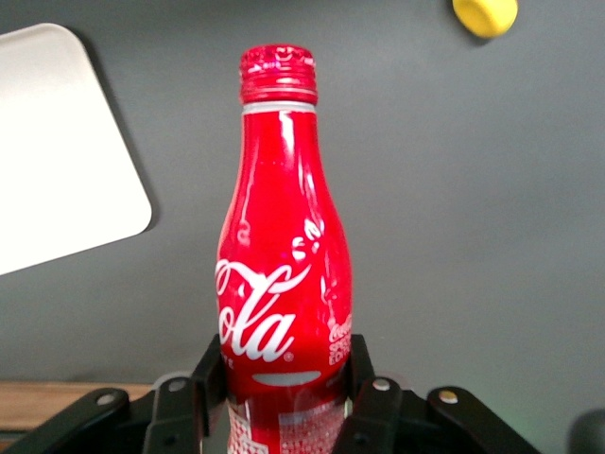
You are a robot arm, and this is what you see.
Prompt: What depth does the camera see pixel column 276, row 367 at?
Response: 118 mm

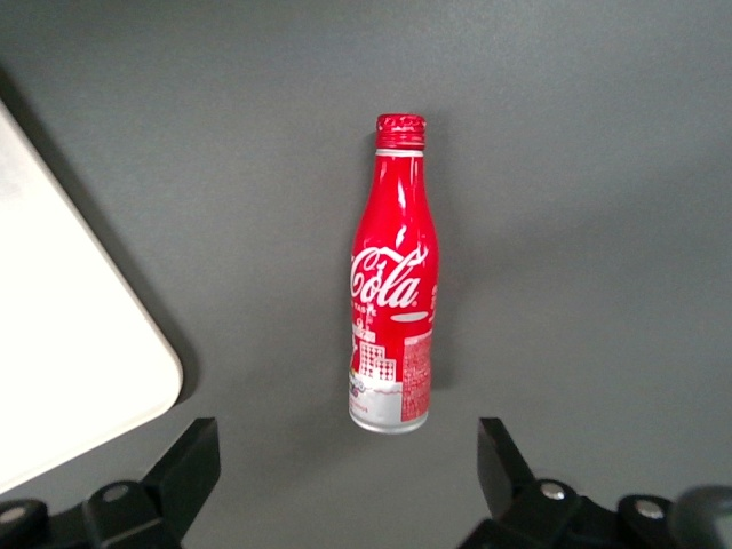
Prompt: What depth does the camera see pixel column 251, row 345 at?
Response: 306 mm

